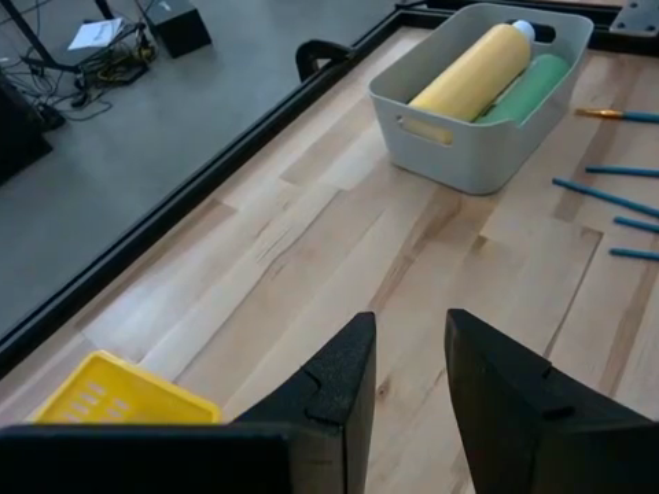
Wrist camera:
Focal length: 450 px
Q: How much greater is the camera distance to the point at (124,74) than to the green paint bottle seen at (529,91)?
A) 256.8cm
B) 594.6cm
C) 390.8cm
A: A) 256.8cm
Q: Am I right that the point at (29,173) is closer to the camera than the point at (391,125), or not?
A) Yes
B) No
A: B) No
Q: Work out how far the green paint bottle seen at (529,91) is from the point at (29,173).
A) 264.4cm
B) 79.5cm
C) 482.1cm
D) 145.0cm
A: A) 264.4cm
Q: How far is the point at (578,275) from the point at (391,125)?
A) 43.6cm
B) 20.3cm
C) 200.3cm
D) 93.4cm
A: B) 20.3cm
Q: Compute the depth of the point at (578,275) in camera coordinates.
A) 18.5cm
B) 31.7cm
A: B) 31.7cm
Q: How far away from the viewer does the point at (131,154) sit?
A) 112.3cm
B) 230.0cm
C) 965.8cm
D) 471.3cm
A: B) 230.0cm
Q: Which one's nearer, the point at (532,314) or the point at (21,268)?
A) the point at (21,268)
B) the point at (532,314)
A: B) the point at (532,314)
